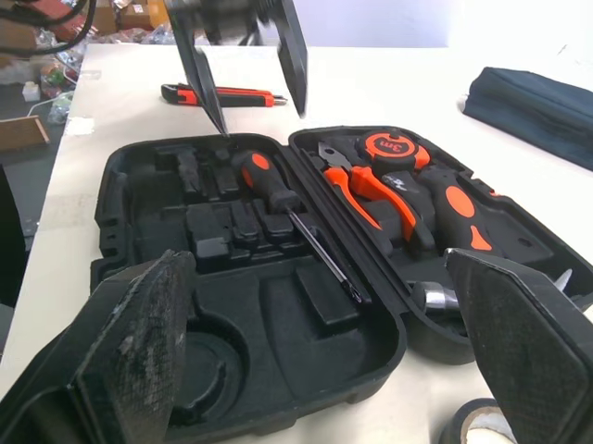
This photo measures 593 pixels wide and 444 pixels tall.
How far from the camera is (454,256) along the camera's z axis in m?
0.098

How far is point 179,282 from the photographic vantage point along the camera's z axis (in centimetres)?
8.7

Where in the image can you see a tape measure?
(389, 149)

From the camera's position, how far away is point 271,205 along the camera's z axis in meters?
0.258

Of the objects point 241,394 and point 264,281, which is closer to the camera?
point 241,394

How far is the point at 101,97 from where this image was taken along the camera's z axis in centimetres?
43.4

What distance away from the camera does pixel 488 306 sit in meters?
0.079

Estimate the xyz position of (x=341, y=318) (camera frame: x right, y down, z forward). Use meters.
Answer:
(0.023, 0.051, 0.195)

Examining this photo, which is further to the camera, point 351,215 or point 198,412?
point 351,215

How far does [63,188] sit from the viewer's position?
28.3 centimetres

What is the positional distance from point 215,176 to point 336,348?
17.2cm

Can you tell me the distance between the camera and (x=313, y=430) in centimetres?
16.0

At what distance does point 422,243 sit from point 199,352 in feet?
0.520

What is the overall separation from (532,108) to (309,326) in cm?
43.7

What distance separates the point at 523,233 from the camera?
259 mm

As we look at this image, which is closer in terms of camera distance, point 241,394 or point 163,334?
point 163,334

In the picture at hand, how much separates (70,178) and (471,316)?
315mm

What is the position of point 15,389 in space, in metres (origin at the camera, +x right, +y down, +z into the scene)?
(-0.042, 0.025, 0.053)
